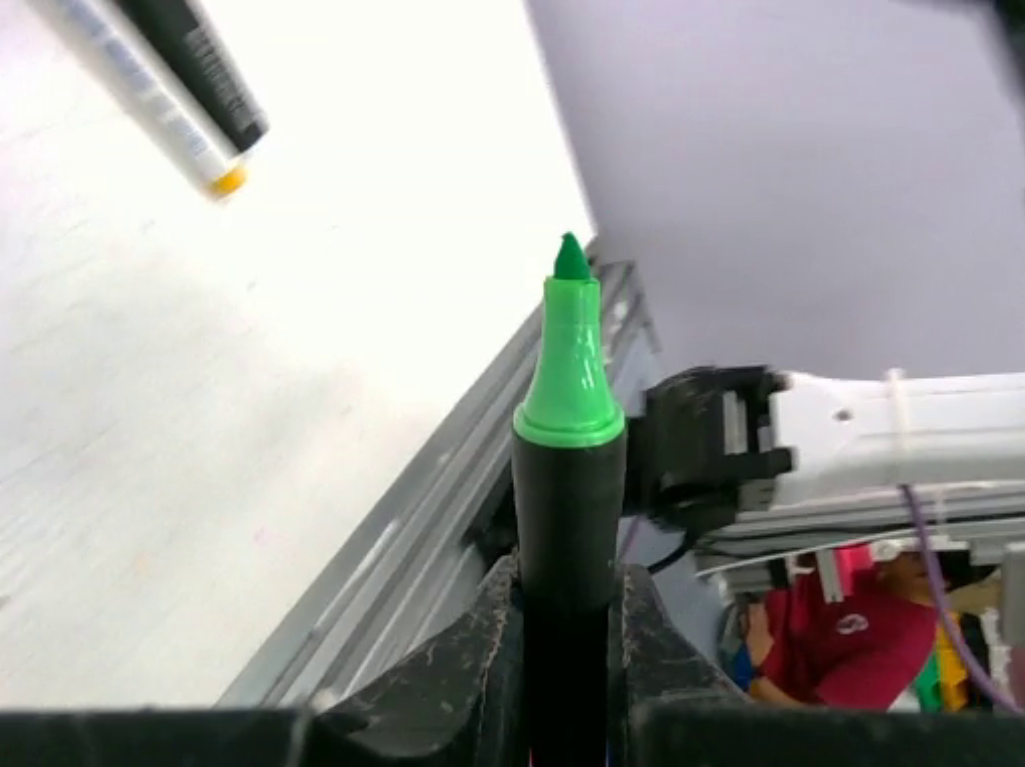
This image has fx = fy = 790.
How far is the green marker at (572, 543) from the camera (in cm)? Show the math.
Physical span: about 1.4 cm
Endpoints: (518, 543), (615, 543)
Span in the image = 615 - 518 = 97 px
Distance from the camera = focal length * physical span / span in the image = 790 * 1.4 / 97 = 11.4 cm
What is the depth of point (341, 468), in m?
0.327
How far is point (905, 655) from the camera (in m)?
1.851
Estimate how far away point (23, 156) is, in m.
0.216
